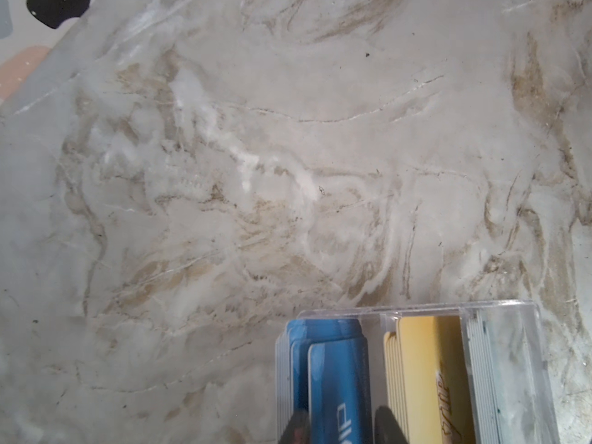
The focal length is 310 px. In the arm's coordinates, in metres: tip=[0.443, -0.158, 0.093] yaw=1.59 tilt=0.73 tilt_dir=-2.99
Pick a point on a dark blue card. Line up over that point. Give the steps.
Dark blue card: at (339, 377)
Where the gripper would land: (339, 429)
Gap right in the picture ≈ -0.001 m
Gap up in the picture ≈ 0.015 m
Picture right, in the arm's axes = (cos(yaw), sin(yaw)) = (cos(1.59), sin(1.59)) = (-0.019, 1.000)
Picture up, in the arm's axes = (-sin(yaw), cos(yaw)) = (-1.000, -0.019)
Move = gap right × picture right + gap up × picture up = -0.001 × (-0.019, 1.000) + 0.015 × (-1.000, -0.019) = (-0.015, -0.001) m
Goal = tip + move = (0.443, -0.158) + (-0.015, -0.001) = (0.428, -0.159) m
Distance to move = √((-0.015)² + (-0.001)²) = 0.015 m
Lined up to begin with (within 0.02 m)? 0.015 < 0.02, so yes
